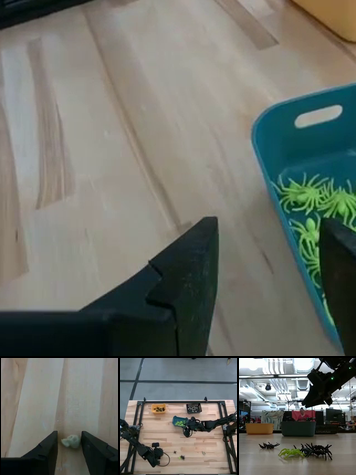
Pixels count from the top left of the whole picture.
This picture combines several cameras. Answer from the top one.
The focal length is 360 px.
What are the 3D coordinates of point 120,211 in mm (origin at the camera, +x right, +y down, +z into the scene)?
(-39, 24, 270)

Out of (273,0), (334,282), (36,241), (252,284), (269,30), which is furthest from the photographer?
(273,0)

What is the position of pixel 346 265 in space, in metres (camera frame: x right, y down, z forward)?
(0.040, 0.021, 0.079)

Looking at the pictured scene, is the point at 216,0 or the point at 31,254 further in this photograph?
the point at 216,0

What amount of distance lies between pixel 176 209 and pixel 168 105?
0.355ft

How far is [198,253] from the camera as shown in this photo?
8.1 centimetres

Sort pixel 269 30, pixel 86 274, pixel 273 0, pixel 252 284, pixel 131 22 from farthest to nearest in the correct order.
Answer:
pixel 131 22, pixel 273 0, pixel 269 30, pixel 86 274, pixel 252 284

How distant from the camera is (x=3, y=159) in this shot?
327 millimetres

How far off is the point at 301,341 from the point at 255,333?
0.03 meters

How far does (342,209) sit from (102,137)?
20.3cm

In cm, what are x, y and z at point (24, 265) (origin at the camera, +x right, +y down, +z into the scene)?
(-10.1, 5.9, 26.2)

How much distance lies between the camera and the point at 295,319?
0.20 m

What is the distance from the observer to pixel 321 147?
0.793 feet

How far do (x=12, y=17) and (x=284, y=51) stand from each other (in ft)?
1.06

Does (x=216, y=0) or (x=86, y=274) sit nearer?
(x=86, y=274)

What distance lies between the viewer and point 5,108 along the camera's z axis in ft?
1.21

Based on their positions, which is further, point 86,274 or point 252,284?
point 86,274

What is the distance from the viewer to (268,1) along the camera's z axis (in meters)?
0.39

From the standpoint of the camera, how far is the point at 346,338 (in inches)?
3.18

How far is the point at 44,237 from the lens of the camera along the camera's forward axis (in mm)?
271

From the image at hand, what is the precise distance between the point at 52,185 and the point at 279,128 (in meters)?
0.18

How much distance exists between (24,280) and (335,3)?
1.094 feet

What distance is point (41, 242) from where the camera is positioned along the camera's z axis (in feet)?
0.88
